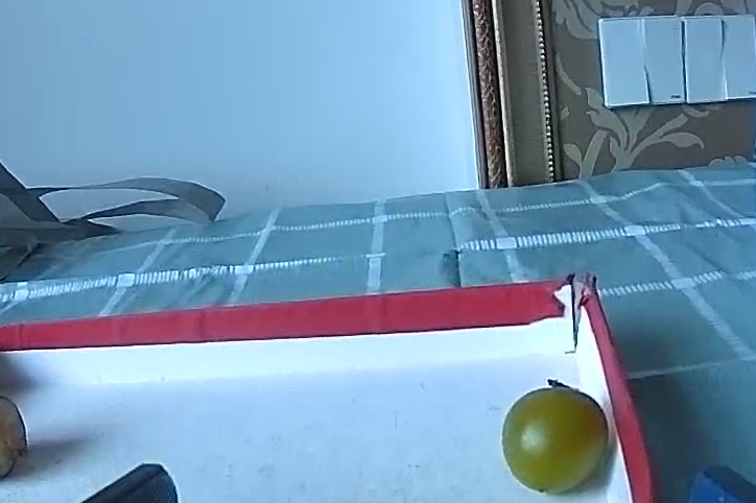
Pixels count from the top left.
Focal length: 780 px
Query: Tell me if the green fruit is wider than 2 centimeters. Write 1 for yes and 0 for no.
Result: 1
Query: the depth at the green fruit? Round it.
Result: 24 centimeters
